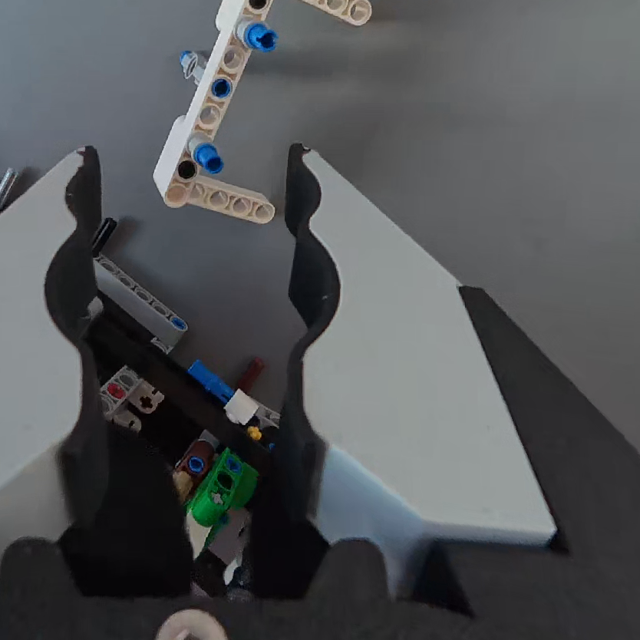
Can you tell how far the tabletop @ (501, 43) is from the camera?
6.8 in.
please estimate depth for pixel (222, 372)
8.7 in.
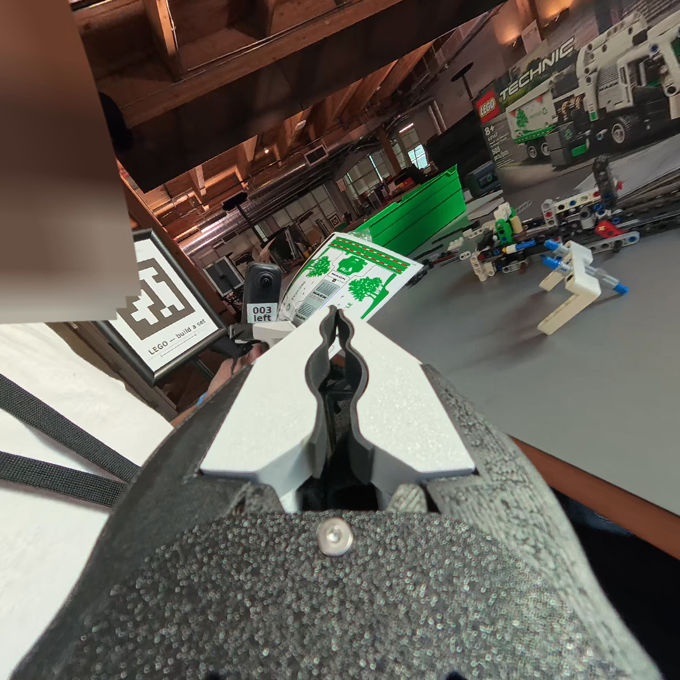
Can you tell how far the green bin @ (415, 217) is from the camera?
24.8 in.
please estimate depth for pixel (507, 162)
21.9 in.
